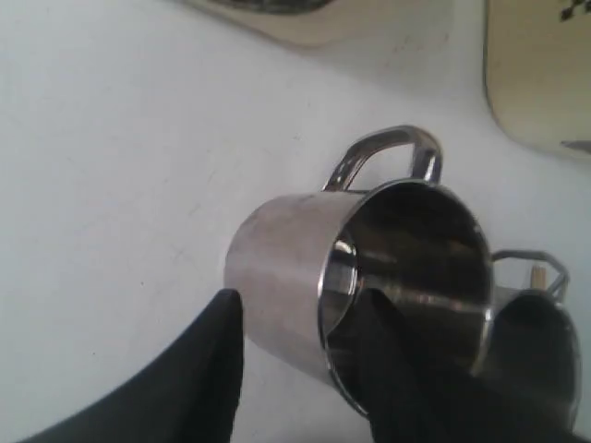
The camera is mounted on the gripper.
| depth of the point at (384,402) | 93mm |
| estimated depth of the point at (44,350) | 167mm |
| the point at (384,402) → the point at (443,89) length | 241mm |
| the point at (188,143) z distance from camera | 202mm |
| depth reading for the point at (217,341) | 90mm |
| d(the point at (188,143), the point at (217,341)) | 128mm |
| dist the point at (44,350) to the point at (182,105) | 110mm |
| the point at (154,224) depth | 191mm |
